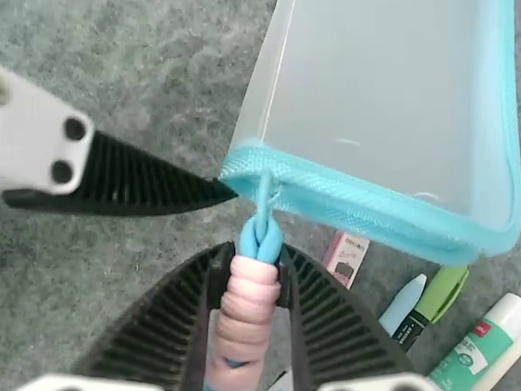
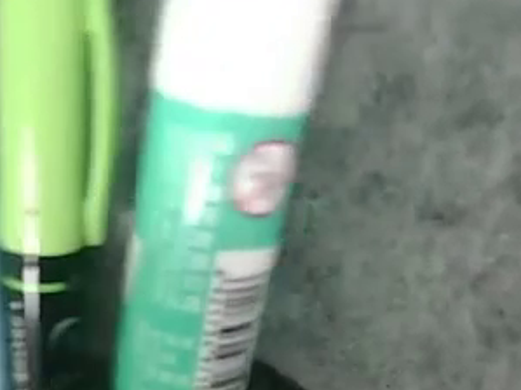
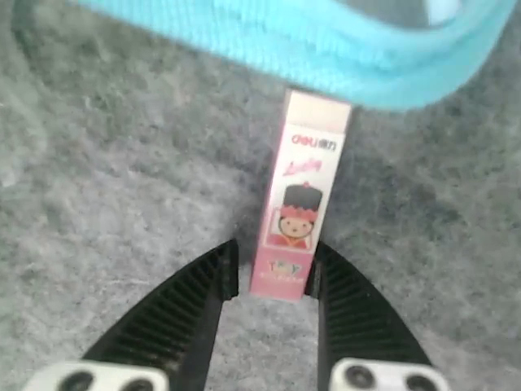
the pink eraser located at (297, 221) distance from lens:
103 mm
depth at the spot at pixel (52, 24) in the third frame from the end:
224 mm
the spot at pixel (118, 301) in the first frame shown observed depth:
224 mm
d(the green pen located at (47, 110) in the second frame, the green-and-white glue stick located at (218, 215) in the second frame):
26 mm
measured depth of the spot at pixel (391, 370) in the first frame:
82 mm
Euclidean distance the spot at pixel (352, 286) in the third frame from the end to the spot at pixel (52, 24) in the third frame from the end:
219 mm
